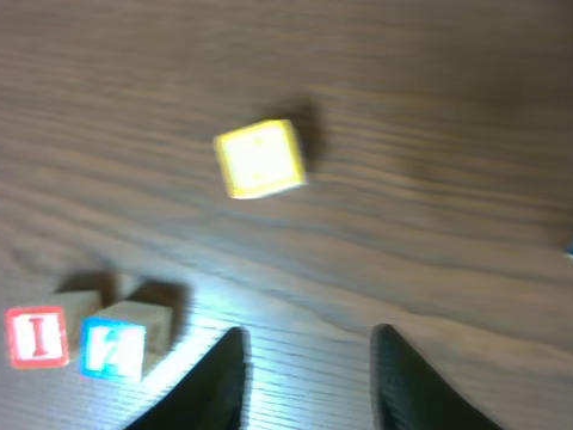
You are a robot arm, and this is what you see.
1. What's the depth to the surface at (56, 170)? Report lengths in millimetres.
223 millimetres
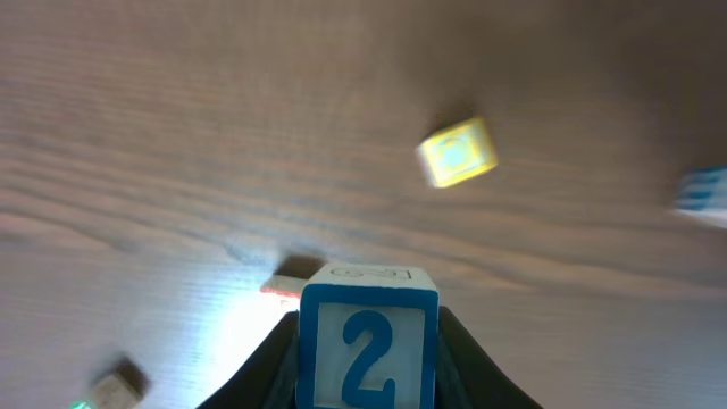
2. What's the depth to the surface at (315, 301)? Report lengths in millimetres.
79 millimetres
